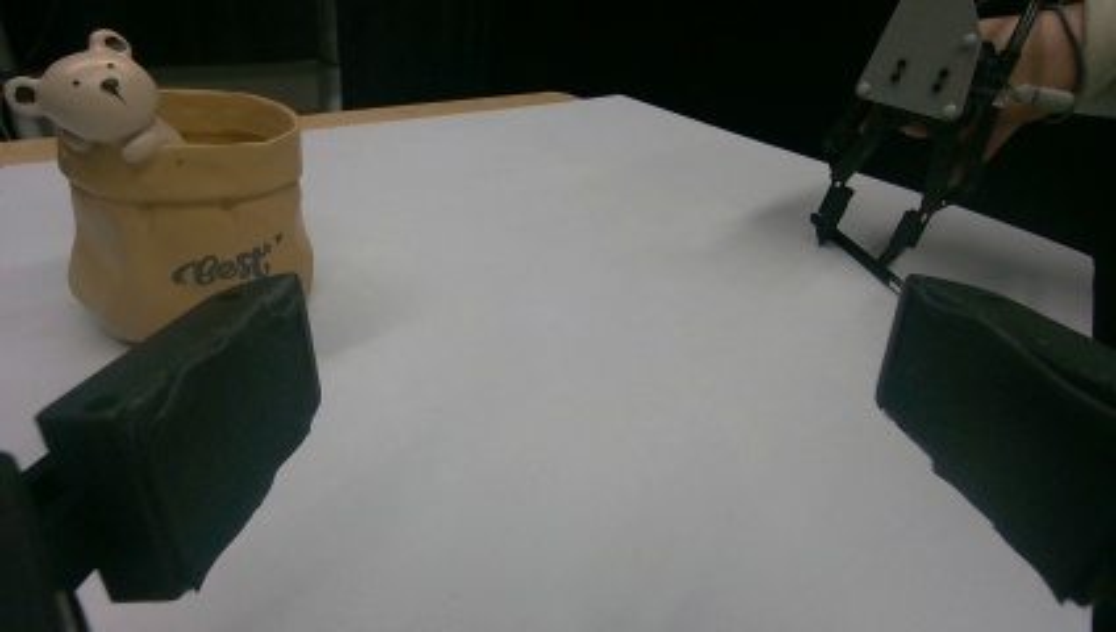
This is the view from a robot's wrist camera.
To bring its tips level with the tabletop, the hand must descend nine centimetres.
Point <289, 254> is three centimetres above the tabletop.
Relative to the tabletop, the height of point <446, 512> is zero centimetres.
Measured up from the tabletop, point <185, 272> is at three centimetres.
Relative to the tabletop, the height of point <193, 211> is five centimetres.
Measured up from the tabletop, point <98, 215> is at five centimetres.
